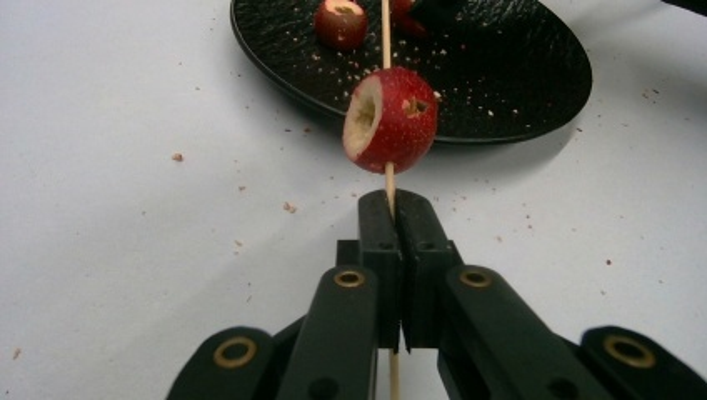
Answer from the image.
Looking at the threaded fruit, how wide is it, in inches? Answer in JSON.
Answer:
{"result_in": 0.9}
